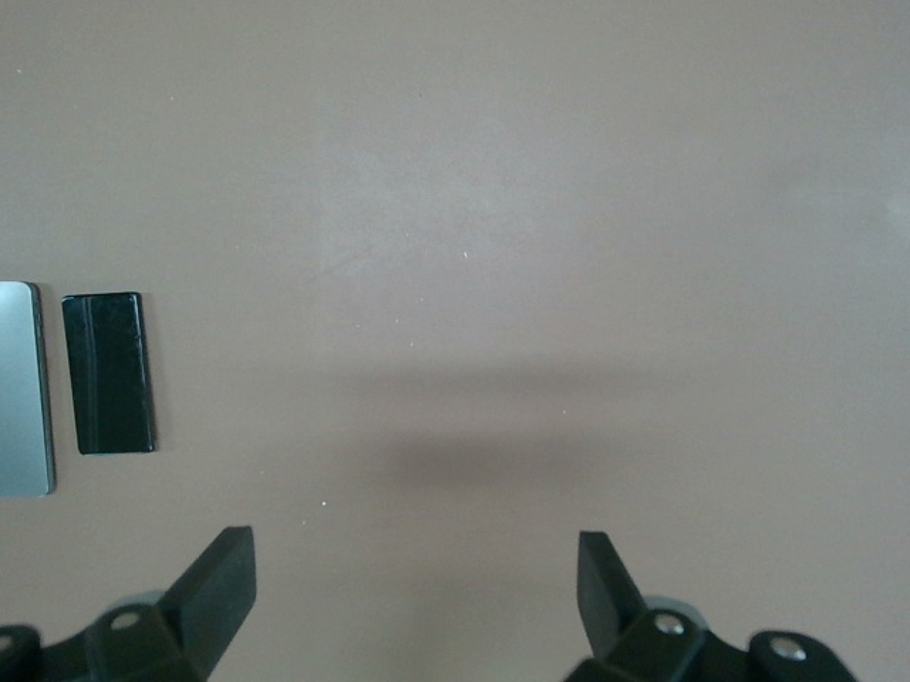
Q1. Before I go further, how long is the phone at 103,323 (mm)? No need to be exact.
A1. about 156 millimetres

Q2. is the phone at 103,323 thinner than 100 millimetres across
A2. yes

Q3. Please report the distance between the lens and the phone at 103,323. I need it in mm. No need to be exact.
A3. about 524 millimetres

